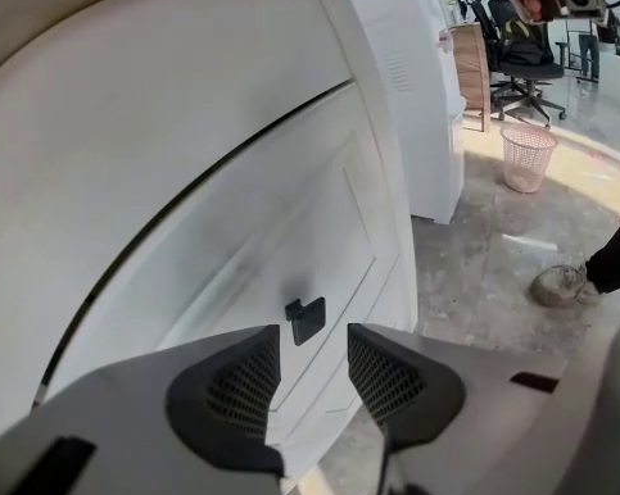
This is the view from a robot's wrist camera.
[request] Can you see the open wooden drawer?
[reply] no
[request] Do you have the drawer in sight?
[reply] yes
